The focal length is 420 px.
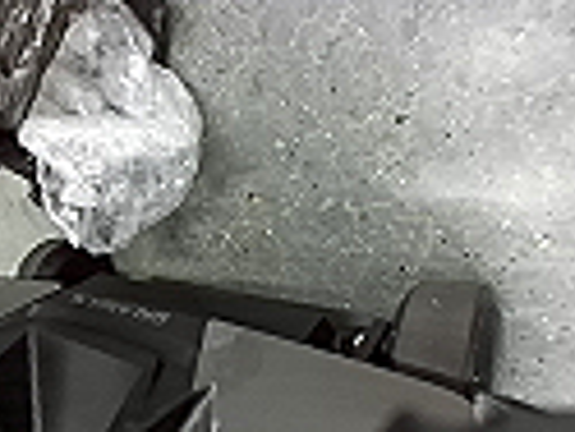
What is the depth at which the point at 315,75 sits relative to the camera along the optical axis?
0.40 meters

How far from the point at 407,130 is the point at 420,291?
14.2 cm

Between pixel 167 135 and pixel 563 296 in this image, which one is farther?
pixel 167 135

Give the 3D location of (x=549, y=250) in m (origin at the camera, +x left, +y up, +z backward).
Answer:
(-0.216, -0.028, -0.341)

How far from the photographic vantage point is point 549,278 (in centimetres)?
34.7

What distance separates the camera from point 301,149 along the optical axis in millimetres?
431

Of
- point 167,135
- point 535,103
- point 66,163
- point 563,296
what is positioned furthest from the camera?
point 167,135

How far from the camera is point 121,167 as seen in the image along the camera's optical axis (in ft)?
1.35

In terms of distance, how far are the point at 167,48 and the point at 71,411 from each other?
39.7 cm

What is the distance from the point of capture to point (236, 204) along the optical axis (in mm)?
503

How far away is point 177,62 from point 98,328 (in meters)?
0.30

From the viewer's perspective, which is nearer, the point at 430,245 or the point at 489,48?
the point at 489,48

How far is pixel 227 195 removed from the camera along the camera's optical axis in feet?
1.66

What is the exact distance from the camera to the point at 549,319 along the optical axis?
1.173 feet

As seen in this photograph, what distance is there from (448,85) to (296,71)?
0.14 m

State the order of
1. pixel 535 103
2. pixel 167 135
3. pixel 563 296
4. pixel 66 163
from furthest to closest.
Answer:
pixel 167 135 → pixel 66 163 → pixel 563 296 → pixel 535 103

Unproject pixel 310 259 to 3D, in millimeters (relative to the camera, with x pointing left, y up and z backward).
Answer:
(-26, -50, -472)

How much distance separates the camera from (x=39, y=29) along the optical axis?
39.9cm

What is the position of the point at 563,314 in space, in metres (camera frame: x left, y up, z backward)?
(-0.234, -0.084, -0.351)

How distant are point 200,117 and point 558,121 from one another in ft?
1.12

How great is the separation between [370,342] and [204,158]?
29.3cm

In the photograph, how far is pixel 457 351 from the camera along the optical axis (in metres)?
0.29
